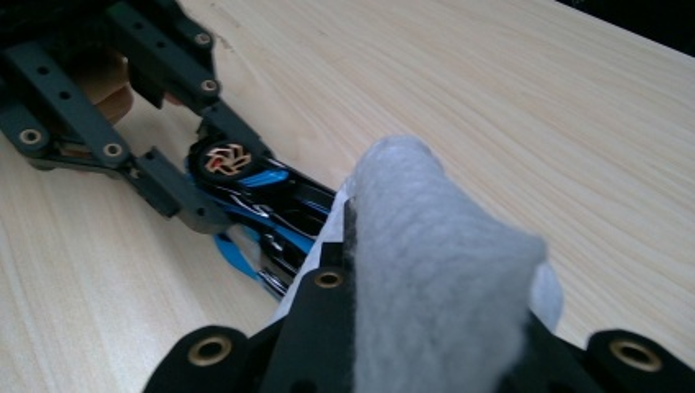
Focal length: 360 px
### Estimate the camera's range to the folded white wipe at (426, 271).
66 mm.

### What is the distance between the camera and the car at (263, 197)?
136 mm.

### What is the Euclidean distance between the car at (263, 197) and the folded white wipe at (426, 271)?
86 mm.

